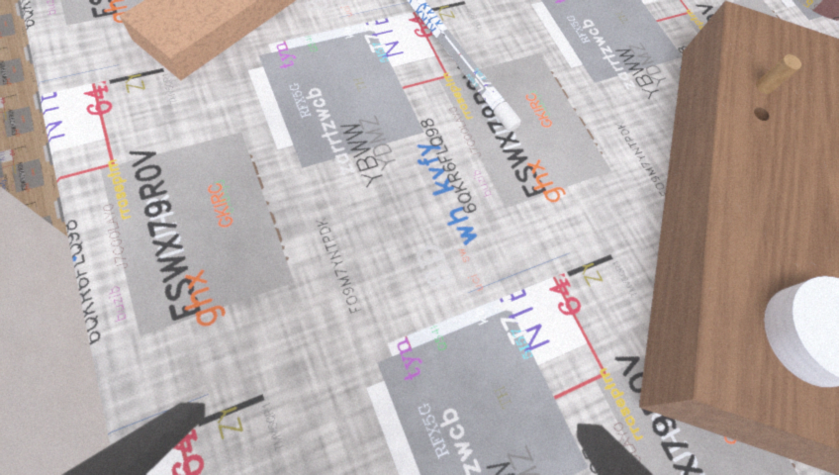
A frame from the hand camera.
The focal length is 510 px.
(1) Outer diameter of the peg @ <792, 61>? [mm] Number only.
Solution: 8
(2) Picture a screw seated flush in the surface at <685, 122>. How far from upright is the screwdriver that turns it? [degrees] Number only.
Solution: 90
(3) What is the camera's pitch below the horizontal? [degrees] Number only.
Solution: 66
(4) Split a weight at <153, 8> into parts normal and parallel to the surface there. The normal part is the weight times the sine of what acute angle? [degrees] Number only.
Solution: 90
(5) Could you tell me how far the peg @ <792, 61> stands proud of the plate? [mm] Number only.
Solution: 17
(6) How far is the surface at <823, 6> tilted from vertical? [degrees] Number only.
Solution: 3
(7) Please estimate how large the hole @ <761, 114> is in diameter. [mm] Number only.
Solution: 8
